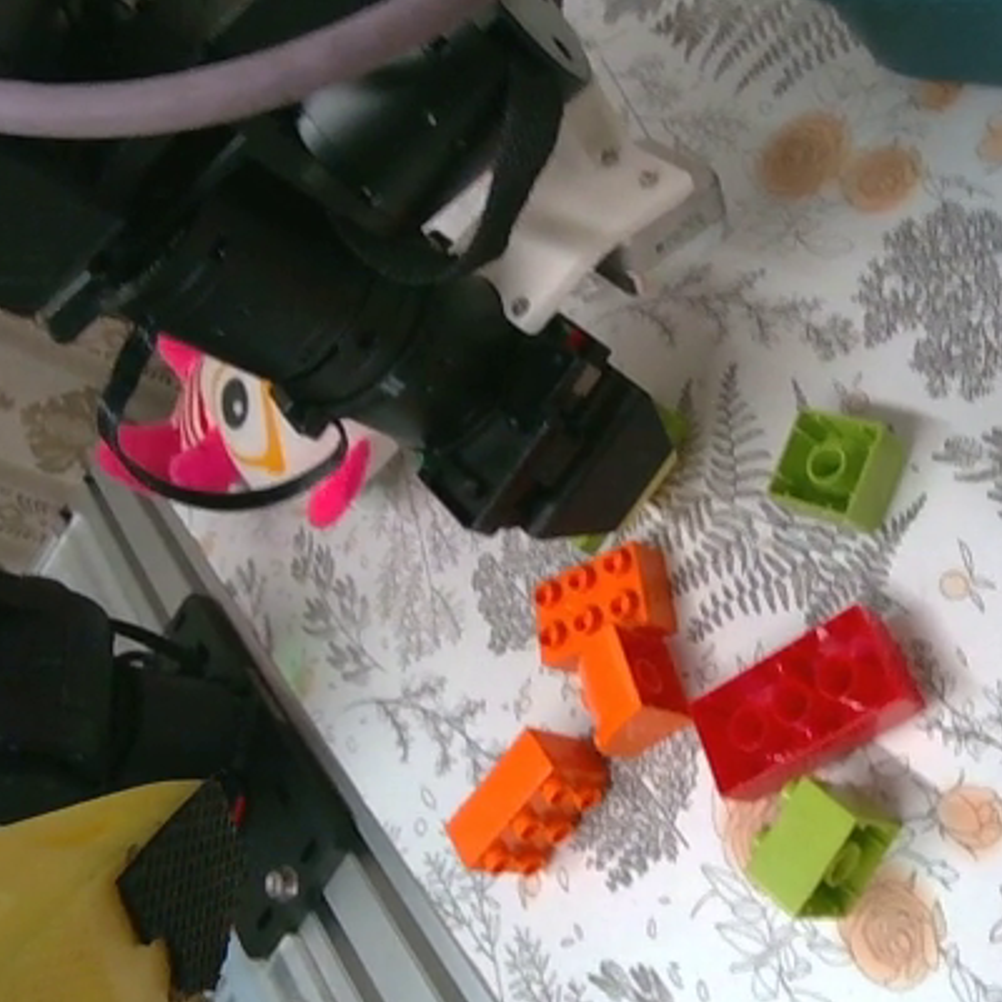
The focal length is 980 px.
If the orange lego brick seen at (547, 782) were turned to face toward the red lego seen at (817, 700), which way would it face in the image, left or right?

right

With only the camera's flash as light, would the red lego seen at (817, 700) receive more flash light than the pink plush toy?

yes

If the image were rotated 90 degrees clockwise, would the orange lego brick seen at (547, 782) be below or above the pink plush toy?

below

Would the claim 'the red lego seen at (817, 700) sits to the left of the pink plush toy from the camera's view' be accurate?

no

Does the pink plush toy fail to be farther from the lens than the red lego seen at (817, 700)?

no

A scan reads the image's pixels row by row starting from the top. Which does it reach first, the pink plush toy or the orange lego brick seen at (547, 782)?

the pink plush toy

